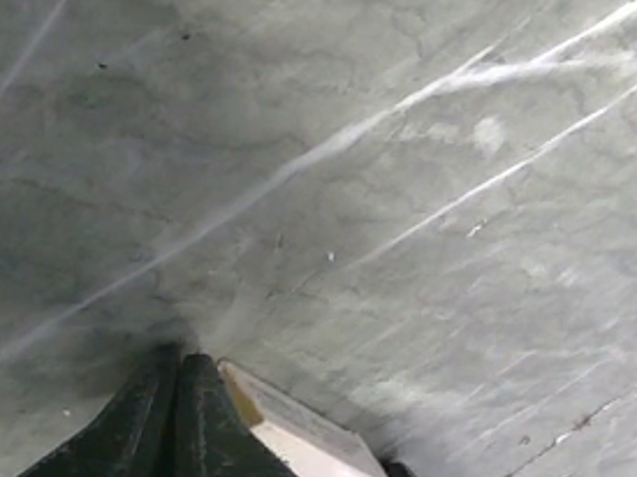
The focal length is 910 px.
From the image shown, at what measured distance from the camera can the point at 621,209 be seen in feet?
0.59

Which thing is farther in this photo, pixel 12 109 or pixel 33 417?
pixel 33 417

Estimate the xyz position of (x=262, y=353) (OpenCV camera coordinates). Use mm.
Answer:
(-10, 20, 160)

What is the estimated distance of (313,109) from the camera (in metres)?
0.12

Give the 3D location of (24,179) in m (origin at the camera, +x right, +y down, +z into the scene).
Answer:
(-0.035, -0.007, 0.106)

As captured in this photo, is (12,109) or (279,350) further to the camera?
(279,350)

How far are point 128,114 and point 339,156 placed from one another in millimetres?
35

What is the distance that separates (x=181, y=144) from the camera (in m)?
0.11

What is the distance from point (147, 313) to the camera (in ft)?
0.45

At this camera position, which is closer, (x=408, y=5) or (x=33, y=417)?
(x=408, y=5)

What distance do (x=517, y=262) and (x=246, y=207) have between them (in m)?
0.07

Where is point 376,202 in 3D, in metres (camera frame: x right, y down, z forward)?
(0.009, -0.006, 0.143)

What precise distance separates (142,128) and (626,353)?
0.17m

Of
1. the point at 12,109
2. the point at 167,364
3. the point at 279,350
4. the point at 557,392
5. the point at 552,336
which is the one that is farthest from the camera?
the point at 557,392

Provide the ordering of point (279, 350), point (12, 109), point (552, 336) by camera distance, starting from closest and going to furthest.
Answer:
point (12, 109) < point (279, 350) < point (552, 336)

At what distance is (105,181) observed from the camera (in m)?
0.11

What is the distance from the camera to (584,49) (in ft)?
0.46

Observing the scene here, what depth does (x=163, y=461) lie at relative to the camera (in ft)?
0.33

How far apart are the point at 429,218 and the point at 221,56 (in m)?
0.06

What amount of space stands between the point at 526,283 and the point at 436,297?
0.91 inches

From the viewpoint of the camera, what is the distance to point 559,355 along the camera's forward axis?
0.22m

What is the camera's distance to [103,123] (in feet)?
0.35

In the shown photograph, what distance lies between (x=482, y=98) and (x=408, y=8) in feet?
0.08
